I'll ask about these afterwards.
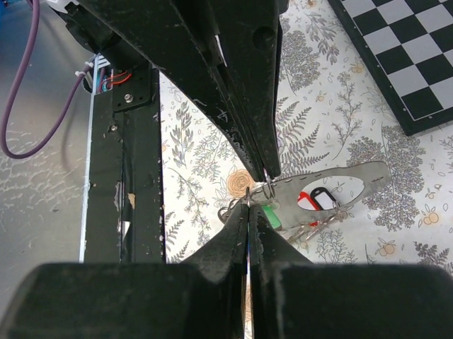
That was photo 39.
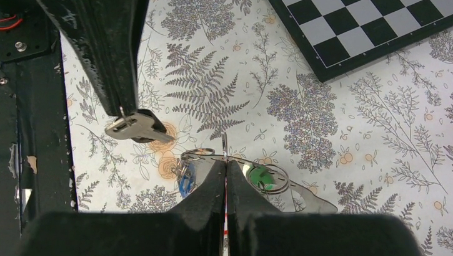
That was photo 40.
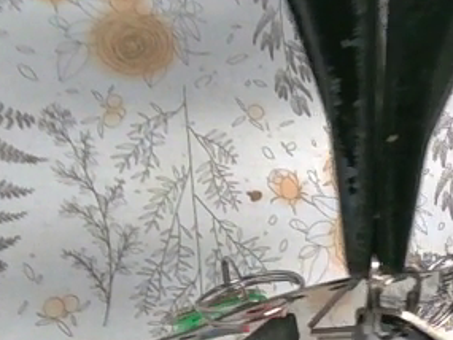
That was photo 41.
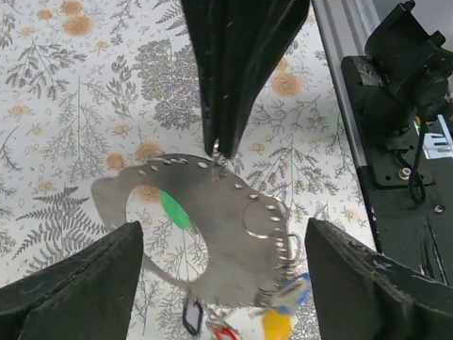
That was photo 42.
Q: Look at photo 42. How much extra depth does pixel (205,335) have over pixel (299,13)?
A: 20.4 centimeters
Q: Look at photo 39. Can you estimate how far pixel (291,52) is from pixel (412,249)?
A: 31.5 centimeters
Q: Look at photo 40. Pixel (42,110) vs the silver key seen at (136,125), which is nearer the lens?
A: the silver key seen at (136,125)
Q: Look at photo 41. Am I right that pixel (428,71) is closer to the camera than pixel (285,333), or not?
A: yes
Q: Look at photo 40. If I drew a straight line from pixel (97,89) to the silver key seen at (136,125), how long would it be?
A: 3.0 centimeters
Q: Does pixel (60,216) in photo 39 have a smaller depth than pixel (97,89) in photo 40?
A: no
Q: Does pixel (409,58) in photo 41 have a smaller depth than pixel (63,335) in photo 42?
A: no
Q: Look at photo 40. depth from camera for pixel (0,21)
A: 39.7 centimeters
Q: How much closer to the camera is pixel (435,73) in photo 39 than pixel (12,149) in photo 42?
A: 11.9 centimeters
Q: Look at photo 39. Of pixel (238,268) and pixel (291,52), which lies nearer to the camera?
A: pixel (238,268)
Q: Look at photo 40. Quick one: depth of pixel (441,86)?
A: 34.5 centimeters
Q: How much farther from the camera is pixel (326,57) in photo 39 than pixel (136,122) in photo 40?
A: 29.2 centimeters
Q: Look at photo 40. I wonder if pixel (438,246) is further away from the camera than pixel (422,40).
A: no
